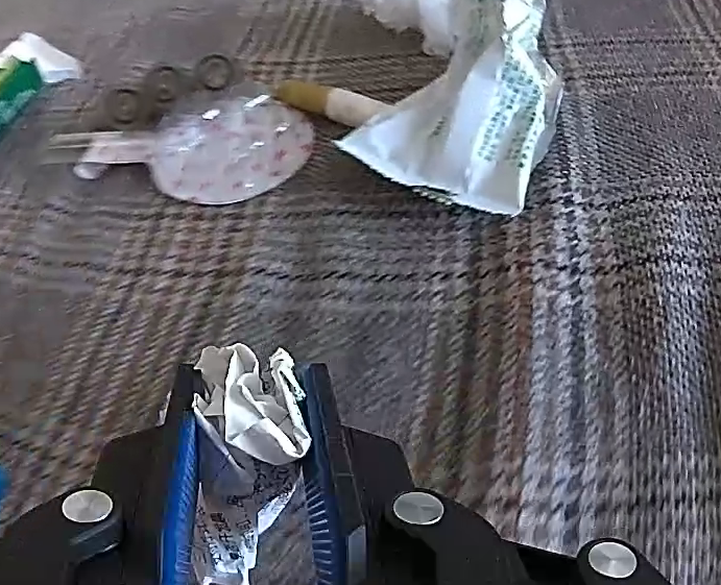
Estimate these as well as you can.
3D distance between the spot at pixel (387, 425) and the plaid tablecloth near (716, 222) = 12.9 cm
camera-to-spot at pixel (679, 416) distance = 15.6 cm
